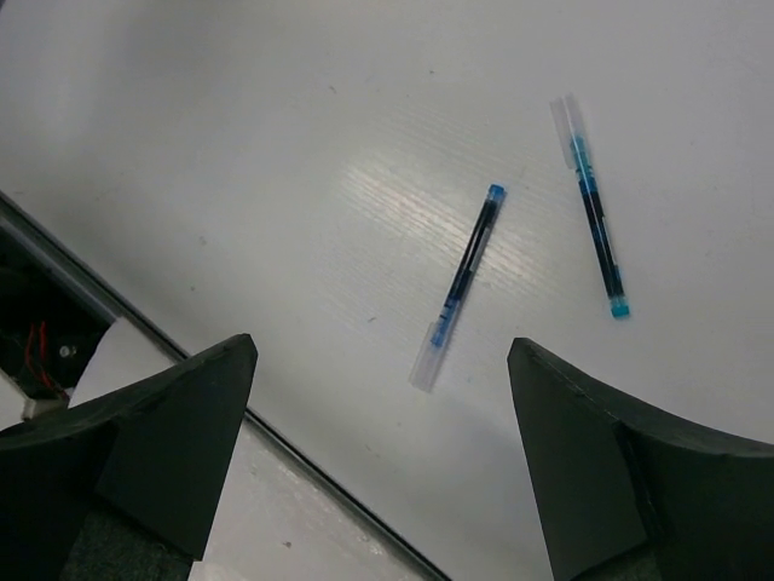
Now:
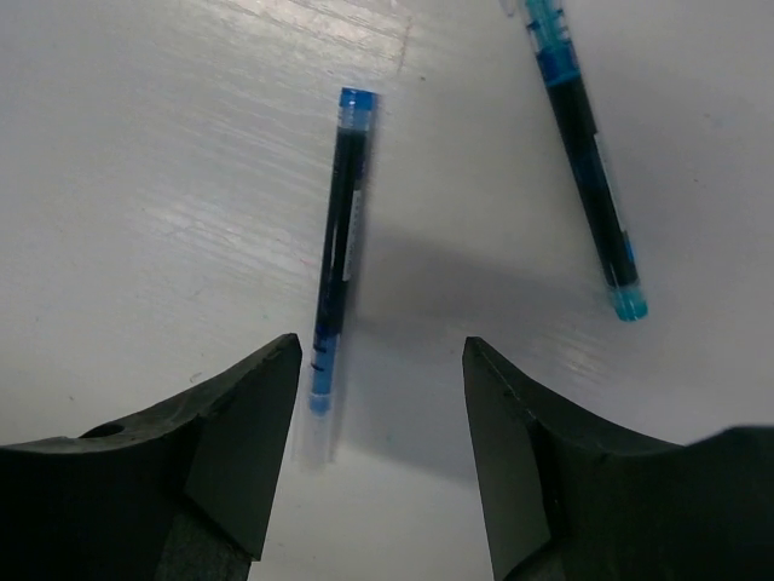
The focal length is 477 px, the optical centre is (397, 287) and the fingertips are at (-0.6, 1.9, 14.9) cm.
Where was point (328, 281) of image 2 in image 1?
[463, 268]
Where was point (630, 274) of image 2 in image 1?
[619, 289]
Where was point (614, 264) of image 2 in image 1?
[612, 283]
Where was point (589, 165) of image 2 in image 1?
[599, 230]
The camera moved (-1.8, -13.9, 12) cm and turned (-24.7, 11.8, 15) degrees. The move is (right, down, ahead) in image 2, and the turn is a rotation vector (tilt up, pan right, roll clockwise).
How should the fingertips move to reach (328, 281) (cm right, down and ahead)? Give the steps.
Same point in image 1: (463, 268)
Lens distortion: small
Without the rotation = (463, 268) rotated by (24.7, -11.8, -15) degrees = (328, 41)
Parallax in y = 41 - 281 = -240 px
Pixels from centre = 41 - 287 = -246 px
Depth = (focal length * move down - pixels from centre * move ahead) / parallax = (477 * (-13.9) - (-246) * 12) / (-240) = (-6630.3 - (-2952)) / (-240) = -3678.3 / (-240) = 15.3 cm
Right of the camera = (x - centre x) * depth / focal length = (328 - 397) * 15.3 / 477 = -2.2 cm
Down from the camera = (y - centre y) * depth / focal length = (281 - 287) * 15.3 / 477 = -0.2 cm
Offset = (right, down, depth) - fingertips = (-2.2, -0.2, 15.3) - (-0.6, 1.9, 14.9) = (-1.6, -2.1, 0.4) cm
Between the fingers? no
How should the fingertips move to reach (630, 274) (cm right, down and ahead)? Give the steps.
Same point in image 1: (619, 289)
Lens distortion: small
Without the rotation = (619, 289) rotated by (24.7, -11.8, -15) degrees = (492, 29)
Parallax in y = 29 - 274 = -245 px
Pixels from centre = 29 - 287 = -258 px
Depth = (focal length * move down - pixels from centre * move ahead) / parallax = (477 * (-13.9) - (-258) * 12) / (-245) = (-6630.3 - (-3096)) / (-245) = -3534.3 / (-245) = 14.4 cm
Right of the camera = (x - centre x) * depth / focal length = (630 - 397) * 14.4 / 477 = 7.0 cm
Down from the camera = (y - centre y) * depth / focal length = (274 - 287) * 14.4 / 477 = -0.4 cm
Offset = (right, down, depth) - fingertips = (7.0, -0.4, 14.4) - (-0.6, 1.9, 14.9) = (7.6, -2.3, -0.5) cm
Between the fingers? no
